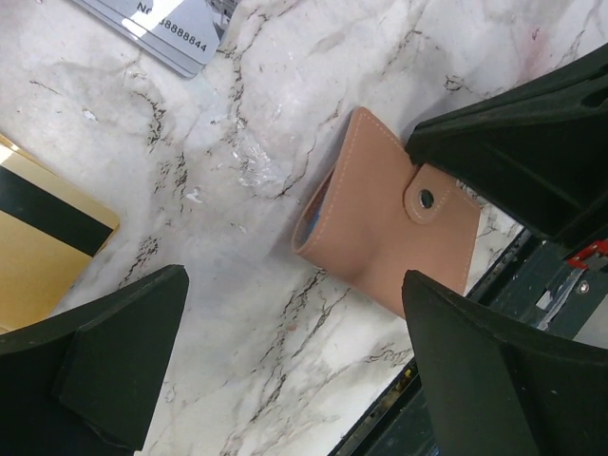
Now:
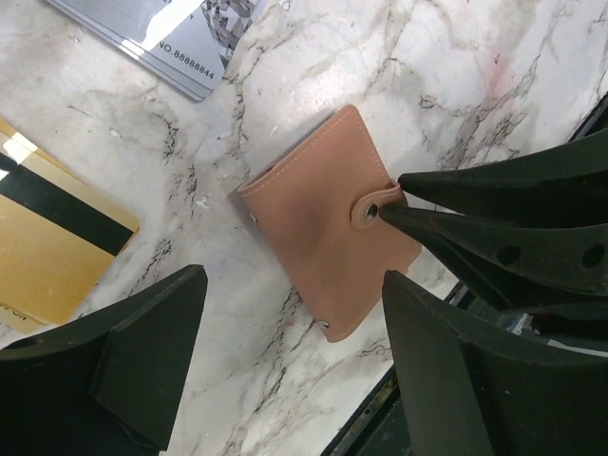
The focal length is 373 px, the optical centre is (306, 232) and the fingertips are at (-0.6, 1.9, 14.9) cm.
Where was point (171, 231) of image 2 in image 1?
[157, 228]
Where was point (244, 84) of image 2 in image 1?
[243, 58]
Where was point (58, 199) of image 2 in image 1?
[22, 191]
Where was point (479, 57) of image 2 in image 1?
[515, 31]
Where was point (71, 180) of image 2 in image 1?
[38, 170]
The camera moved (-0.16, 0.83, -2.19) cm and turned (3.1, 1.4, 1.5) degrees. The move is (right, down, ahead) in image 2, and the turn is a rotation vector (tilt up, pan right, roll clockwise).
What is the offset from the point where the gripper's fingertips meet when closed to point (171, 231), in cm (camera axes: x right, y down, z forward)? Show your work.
Same point in image 1: (157, 228)
Lens distortion: small
With the camera's turn undone = (157, 228) rotated by (-3.1, -1.4, -1.5) degrees = (146, 252)
Disparity in x = 146 - 171 = -25 px
Pixels from centre = 146 - 306 = -160 px
Depth = (focal length * move right - pixels from centre * move ahead) / disparity = (373 * (-0.16) - (-160) * (-2.19)) / (-25) = (-59.68 - 350.4) / (-25) = -410.08 / (-25) = 16.4 cm
Right of the camera = (x - centre x) * depth / focal length = (171 - 306) * 16.4 / 373 = -5.9 cm
Down from the camera = (y - centre y) * depth / focal length = (231 - 232) * 16.4 / 373 = 0.0 cm
Offset = (right, down, depth) - fingertips = (-5.9, 0.0, 16.4) - (-0.6, 1.9, 14.9) = (-5.3, -1.9, 1.5) cm
Between the fingers? no
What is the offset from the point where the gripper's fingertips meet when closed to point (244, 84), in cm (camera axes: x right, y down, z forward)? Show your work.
Same point in image 1: (243, 58)
Lens distortion: small
With the camera's turn undone = (243, 58) rotated by (-3.1, -1.4, -1.5) degrees = (231, 83)
Disparity in x = 231 - 244 = -13 px
Pixels from centre = 231 - 306 = -75 px
Depth = (focal length * move right - pixels from centre * move ahead) / disparity = (373 * (-0.16) - (-75) * (-2.19)) / (-13) = (-59.68 - 164.25) / (-13) = -223.93 / (-13) = 17.2 cm
Right of the camera = (x - centre x) * depth / focal length = (244 - 306) * 17.2 / 373 = -2.9 cm
Down from the camera = (y - centre y) * depth / focal length = (84 - 232) * 17.2 / 373 = -6.8 cm
Offset = (right, down, depth) - fingertips = (-2.9, -6.8, 17.2) - (-0.6, 1.9, 14.9) = (-2.3, -8.7, 2.3) cm
Between the fingers? no
